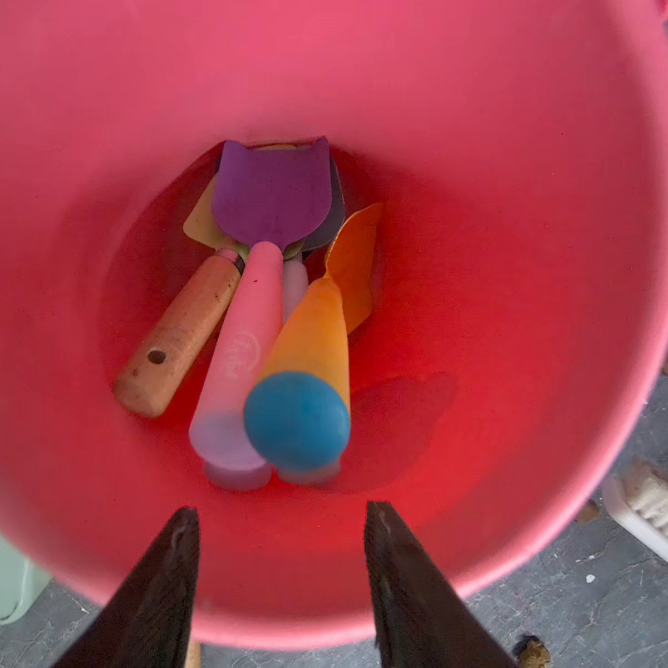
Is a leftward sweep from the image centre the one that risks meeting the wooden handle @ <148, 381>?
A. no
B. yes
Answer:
B
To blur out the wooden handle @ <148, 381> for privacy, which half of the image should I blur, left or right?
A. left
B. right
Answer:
A
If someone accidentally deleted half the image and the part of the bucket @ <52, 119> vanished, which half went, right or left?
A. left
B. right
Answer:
A
